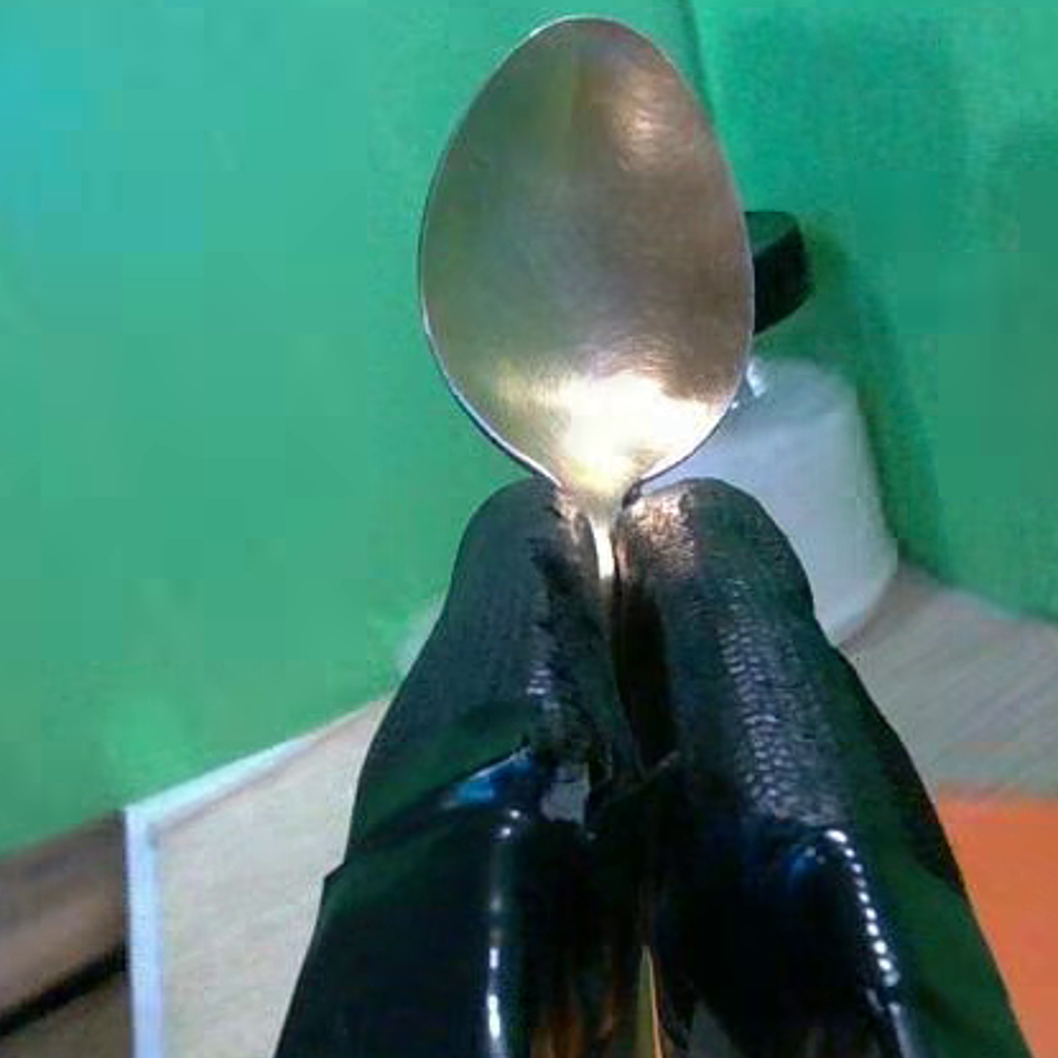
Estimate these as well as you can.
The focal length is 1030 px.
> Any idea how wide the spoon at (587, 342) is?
About 4.2 centimetres.
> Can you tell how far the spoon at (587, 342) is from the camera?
It's roughly 11.8 centimetres from the lens.
